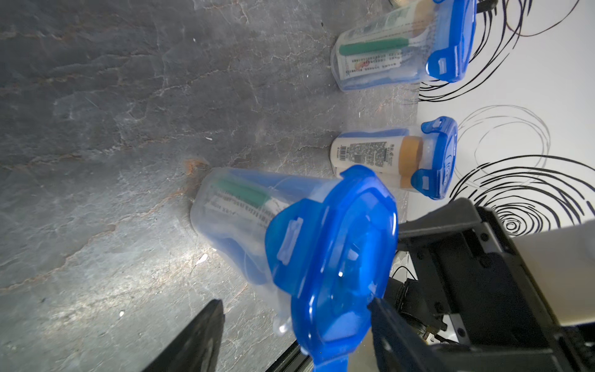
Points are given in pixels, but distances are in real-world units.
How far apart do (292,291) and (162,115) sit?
0.154 metres

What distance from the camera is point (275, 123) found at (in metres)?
0.236

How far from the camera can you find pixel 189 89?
168 mm

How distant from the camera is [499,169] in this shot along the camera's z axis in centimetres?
53.8

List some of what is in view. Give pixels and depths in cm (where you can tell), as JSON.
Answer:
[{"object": "green-striped tube", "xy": [244, 193]}, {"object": "lid", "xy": [331, 257], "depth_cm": 8.6}, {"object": "green tube", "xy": [373, 47], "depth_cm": 24.5}, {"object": "cream bottle", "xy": [370, 155], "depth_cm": 27.1}]

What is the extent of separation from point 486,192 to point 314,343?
0.702 m

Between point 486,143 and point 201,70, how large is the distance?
0.691 m

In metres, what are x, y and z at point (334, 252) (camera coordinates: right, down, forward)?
(0.016, 0.025, 0.087)

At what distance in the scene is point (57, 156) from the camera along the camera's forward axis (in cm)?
12.3

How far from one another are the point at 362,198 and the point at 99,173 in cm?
16.6

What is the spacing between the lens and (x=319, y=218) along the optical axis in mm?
84

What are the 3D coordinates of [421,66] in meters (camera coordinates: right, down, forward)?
(0.137, -0.123, 0.225)

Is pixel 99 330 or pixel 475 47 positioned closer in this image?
pixel 99 330

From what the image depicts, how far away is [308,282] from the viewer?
0.267 feet

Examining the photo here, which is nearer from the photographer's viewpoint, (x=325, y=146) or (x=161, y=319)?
(x=161, y=319)

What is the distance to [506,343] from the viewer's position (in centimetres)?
13.3

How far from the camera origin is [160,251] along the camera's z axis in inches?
6.67

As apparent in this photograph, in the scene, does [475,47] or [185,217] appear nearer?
[185,217]
